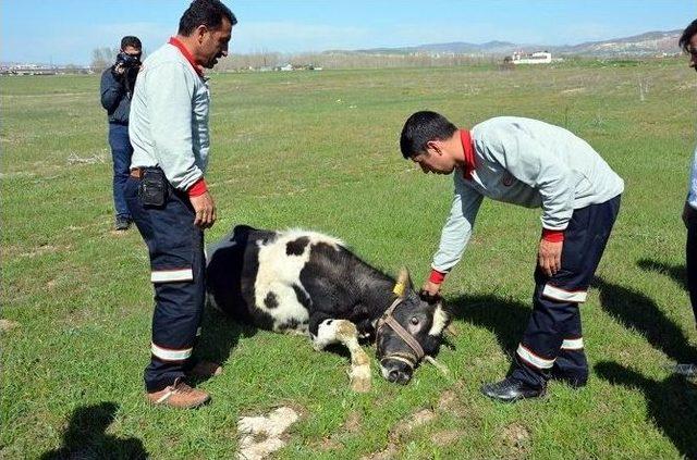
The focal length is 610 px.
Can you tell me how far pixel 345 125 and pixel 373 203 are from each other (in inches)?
622

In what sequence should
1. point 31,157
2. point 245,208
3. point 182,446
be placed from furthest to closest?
point 31,157, point 245,208, point 182,446

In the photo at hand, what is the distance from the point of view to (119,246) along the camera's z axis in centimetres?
958

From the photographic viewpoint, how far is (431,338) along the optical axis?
5492mm

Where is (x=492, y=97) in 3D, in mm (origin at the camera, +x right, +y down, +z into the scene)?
(9526, -8771, 40281)

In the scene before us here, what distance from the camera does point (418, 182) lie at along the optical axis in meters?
13.9

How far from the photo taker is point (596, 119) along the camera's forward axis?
2348 cm

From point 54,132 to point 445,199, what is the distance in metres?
21.8

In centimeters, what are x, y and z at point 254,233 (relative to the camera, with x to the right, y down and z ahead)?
(-108, 4, 700)

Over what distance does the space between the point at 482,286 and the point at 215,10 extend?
453cm

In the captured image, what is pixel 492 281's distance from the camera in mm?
7555

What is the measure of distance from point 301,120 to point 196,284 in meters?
25.7

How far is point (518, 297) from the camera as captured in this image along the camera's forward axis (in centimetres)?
704

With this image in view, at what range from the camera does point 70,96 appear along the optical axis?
5797 cm

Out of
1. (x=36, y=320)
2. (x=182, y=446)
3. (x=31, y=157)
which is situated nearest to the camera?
(x=182, y=446)

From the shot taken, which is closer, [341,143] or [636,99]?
[341,143]

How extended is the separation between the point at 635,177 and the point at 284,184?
7.80 m

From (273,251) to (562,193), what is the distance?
336 centimetres

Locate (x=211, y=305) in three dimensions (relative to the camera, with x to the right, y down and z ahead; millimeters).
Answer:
(-1558, 857, 6957)

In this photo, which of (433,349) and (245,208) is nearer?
(433,349)

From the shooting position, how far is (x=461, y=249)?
5.41 meters

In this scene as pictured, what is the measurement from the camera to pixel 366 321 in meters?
6.11

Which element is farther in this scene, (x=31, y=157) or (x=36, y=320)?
(x=31, y=157)
